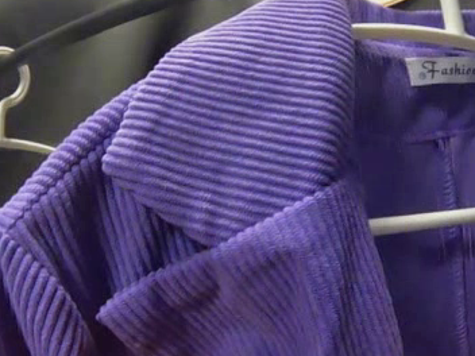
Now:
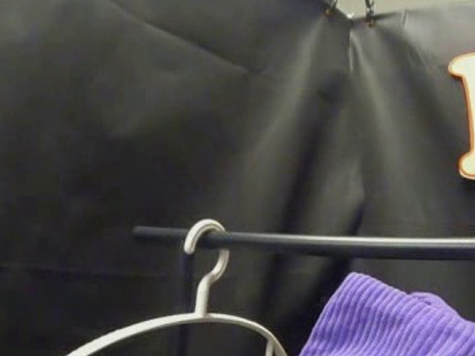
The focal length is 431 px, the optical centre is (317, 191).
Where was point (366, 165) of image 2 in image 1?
hidden
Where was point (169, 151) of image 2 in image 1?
[12, 35]
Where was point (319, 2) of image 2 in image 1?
out of view
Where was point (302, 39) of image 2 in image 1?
out of view
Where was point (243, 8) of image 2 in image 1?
out of view
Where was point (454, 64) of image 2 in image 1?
out of view
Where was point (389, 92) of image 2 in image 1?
out of view
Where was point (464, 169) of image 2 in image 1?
hidden
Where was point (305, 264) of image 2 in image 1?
hidden
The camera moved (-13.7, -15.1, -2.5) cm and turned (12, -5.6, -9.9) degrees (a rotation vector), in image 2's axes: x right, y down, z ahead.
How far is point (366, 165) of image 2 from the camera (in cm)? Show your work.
In image 1: hidden, so can't triangulate
Depth ~ 103.8 cm
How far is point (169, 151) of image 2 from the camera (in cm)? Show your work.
In image 1: (12, 35)
Lens distortion: too large to triangulate
Depth ~ 58.0 cm
